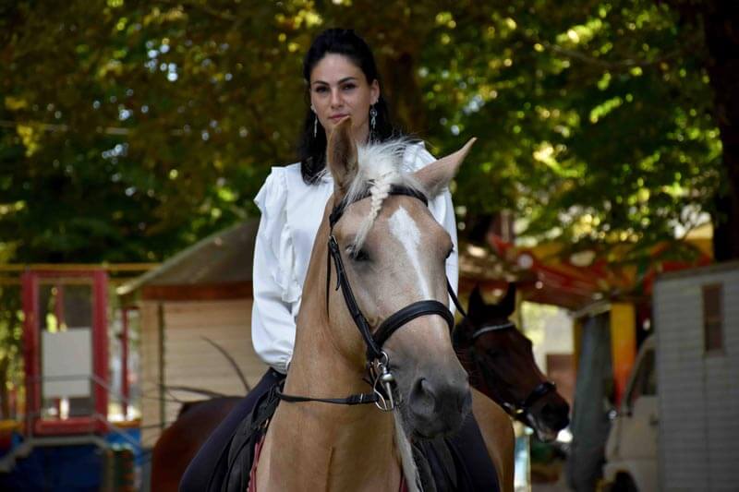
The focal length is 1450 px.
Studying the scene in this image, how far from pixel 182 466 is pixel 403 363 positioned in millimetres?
4501

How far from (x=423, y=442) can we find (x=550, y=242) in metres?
16.5

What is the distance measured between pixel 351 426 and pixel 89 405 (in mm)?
19657

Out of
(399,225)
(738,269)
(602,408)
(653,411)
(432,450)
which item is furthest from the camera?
(602,408)

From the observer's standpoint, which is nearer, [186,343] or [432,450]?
[432,450]

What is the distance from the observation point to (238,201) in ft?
78.8

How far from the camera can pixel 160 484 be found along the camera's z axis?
8.95 m

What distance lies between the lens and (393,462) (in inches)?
199

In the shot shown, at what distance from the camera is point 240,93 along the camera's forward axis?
16953mm

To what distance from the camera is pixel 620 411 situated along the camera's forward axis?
1681 centimetres

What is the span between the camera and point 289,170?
5.88 metres

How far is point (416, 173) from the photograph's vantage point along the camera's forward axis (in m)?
4.87

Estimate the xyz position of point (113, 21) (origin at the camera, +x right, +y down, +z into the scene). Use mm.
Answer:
(-2773, -2428, 15648)

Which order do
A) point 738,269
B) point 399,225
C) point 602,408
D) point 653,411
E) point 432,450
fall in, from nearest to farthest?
point 399,225
point 432,450
point 738,269
point 653,411
point 602,408

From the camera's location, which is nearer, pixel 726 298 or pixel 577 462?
pixel 726 298

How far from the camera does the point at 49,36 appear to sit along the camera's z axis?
49.8ft

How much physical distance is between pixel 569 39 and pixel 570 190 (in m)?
2.12

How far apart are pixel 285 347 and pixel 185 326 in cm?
1479

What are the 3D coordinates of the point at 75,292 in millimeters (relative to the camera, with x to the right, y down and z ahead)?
(-4922, 773, 24203)

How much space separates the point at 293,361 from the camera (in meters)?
5.11

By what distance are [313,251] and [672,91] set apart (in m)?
10.5

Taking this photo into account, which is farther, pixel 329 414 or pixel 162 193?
pixel 162 193

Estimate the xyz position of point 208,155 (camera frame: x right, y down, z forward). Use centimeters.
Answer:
(-200, -112, 1794)
